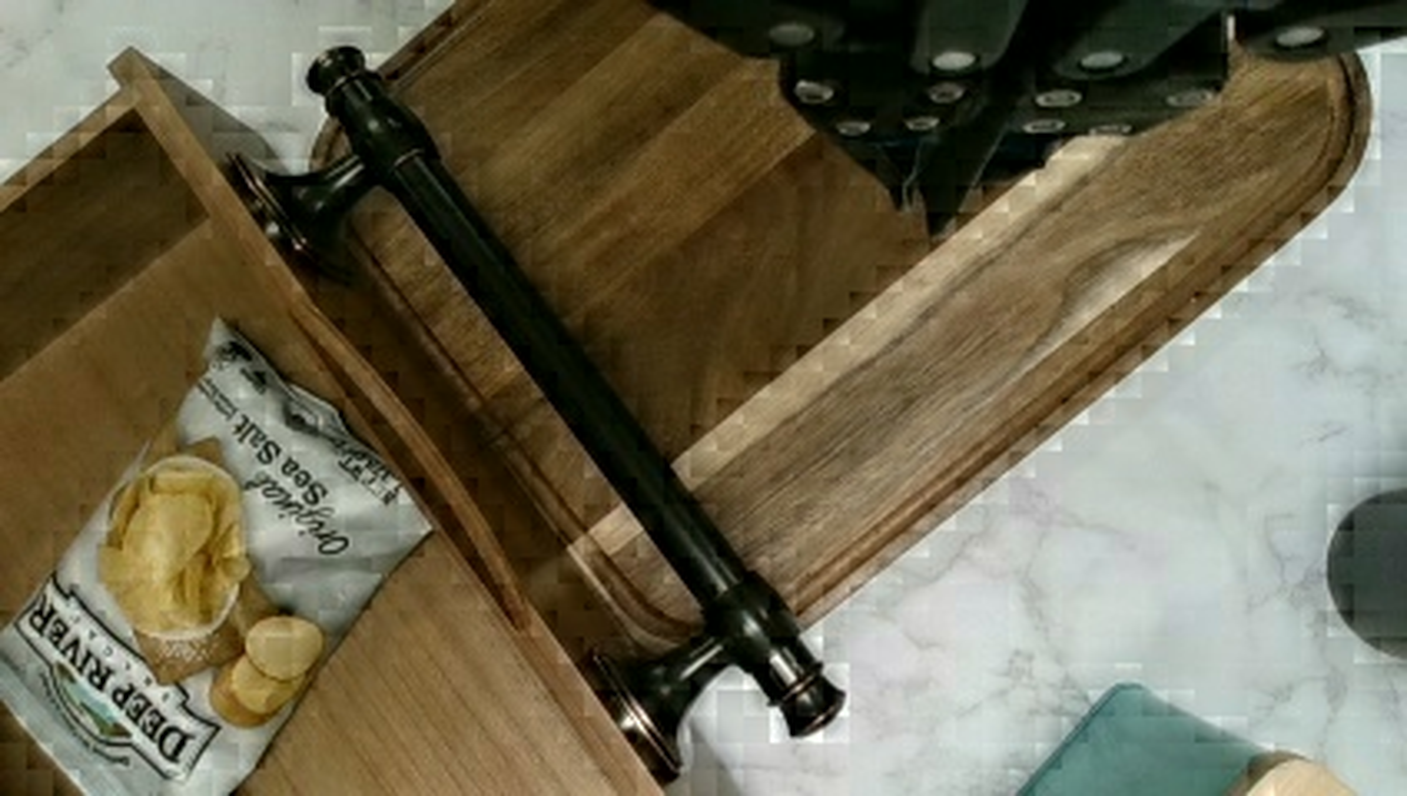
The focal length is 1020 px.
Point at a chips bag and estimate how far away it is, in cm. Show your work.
Location: (240, 542)
Opposite edges: (96, 514), (315, 676)
Size in pixels = √((315 − 96)² + (676 − 514)²) = 272 px
Actual size ≈ 11.1 cm
Depth = focal length × actual size / size in pixels = 1020 × 11.1 / 272 = 41.6 cm
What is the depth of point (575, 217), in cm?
45.5
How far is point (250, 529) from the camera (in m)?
0.392
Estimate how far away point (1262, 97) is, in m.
0.433
